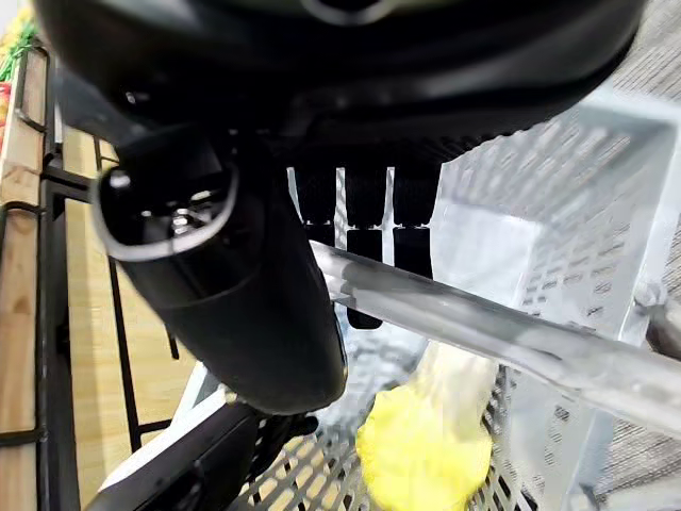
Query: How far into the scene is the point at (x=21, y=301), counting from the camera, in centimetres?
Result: About 52.0 centimetres.
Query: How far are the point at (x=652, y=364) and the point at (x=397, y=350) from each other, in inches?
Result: roughly 12.1 inches
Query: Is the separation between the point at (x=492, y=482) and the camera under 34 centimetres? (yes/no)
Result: yes
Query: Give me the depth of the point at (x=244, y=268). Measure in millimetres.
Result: Roughly 55 millimetres from the viewpoint.
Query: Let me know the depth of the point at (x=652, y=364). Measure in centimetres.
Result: Around 9.1 centimetres.
